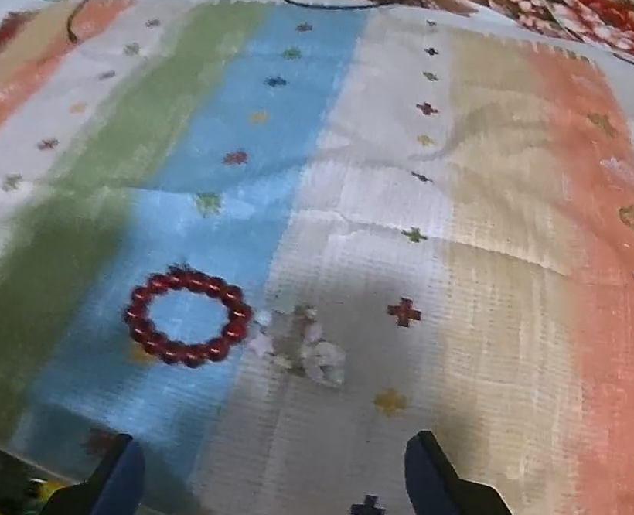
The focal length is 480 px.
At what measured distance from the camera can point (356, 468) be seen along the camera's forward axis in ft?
0.711

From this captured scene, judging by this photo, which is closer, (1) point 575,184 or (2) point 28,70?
(1) point 575,184

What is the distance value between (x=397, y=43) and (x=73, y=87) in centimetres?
36.1

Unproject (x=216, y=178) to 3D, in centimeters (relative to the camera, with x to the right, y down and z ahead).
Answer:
(-7.4, -6.1, 35.0)

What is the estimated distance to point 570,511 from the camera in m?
0.199

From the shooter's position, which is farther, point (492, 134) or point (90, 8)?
point (90, 8)

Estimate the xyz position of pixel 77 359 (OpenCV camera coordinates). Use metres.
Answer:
(-0.142, 0.057, 0.253)

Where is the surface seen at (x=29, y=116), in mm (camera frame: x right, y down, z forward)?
(-298, -162, 425)

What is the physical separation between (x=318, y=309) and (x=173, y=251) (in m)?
0.106

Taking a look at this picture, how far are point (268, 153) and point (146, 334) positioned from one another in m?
0.175

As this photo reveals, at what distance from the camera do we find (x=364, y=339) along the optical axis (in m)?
0.264

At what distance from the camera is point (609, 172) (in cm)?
37.3

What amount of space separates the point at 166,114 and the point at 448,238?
272 mm

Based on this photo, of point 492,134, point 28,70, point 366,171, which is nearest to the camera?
point 366,171

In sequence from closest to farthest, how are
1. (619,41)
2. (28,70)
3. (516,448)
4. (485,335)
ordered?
(516,448), (485,335), (28,70), (619,41)

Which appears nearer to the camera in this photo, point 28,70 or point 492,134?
point 492,134

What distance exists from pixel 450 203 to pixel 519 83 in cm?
23.5

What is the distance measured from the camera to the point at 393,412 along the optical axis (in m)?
0.235

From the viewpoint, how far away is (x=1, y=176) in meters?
0.360

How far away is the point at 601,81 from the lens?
489 mm

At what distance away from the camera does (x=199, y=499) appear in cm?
20.6

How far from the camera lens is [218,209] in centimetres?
33.0

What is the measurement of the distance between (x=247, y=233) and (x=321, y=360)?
4.12 inches
